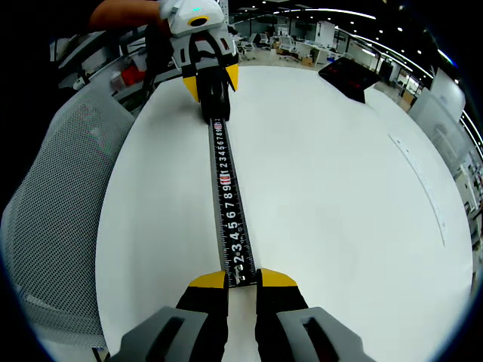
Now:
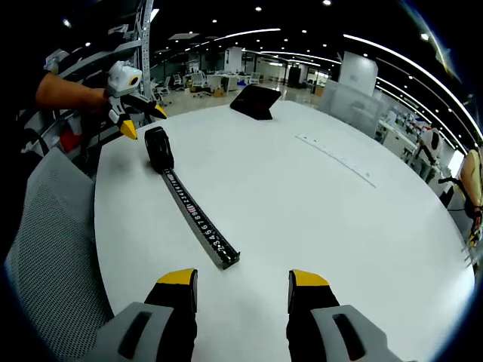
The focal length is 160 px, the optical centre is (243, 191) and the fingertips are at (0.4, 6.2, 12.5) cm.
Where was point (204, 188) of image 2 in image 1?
[253, 157]
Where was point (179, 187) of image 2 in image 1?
[223, 143]
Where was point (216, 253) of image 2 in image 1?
[229, 264]
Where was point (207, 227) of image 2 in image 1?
[234, 216]
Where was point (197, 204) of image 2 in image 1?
[236, 174]
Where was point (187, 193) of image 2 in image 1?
[230, 155]
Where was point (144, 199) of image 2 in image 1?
[179, 150]
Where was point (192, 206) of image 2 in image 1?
[229, 175]
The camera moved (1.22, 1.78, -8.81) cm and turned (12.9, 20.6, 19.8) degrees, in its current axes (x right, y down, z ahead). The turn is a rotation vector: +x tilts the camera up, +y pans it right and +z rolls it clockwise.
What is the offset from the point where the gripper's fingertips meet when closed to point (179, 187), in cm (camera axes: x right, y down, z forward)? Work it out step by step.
Same point in image 1: (223, 143)
Lens distortion: too large to triangulate
Estimated depth ≈ 25.9 cm
Right of the camera ≈ -11.0 cm
Down from the camera ≈ -0.8 cm
Offset = (right, down, depth) − fingertips = (-11.0, -0.8, 25.9) − (0.4, 6.2, 12.5) = (-11.4, -7.0, 13.4) cm
Between the fingers? no
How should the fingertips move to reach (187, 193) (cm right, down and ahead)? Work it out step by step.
Same point in image 1: (230, 155)
Lens distortion: too large to triangulate
Estimated depth ≈ 25.0 cm
Right of the camera ≈ -9.1 cm
Down from the camera ≈ 0.3 cm
Offset = (right, down, depth) − fingertips = (-9.1, 0.3, 25.0) − (0.4, 6.2, 12.5) = (-9.5, -5.9, 12.5) cm
Between the fingers? no
